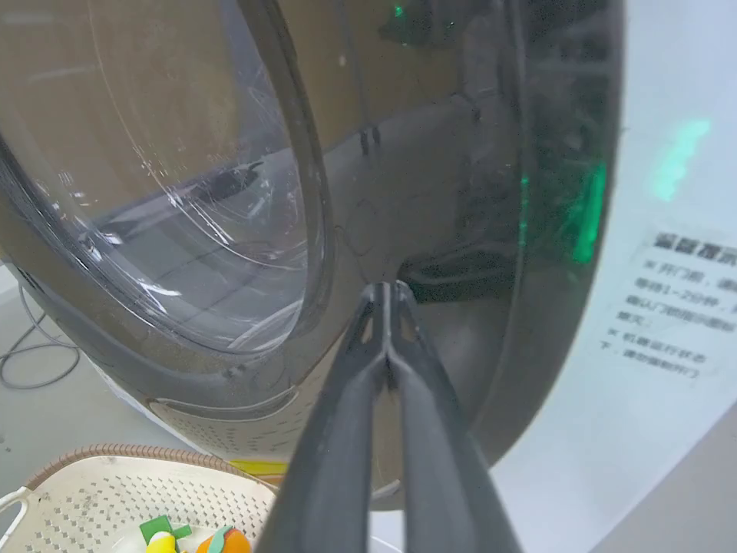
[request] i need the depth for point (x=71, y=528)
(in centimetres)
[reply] 42.5cm
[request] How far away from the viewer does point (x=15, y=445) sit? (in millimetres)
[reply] 594mm
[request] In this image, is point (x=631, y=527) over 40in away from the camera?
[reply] no
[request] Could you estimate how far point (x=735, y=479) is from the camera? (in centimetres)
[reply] 50.7cm
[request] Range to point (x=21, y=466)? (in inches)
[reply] 22.3in
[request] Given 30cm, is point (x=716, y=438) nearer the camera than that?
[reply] no
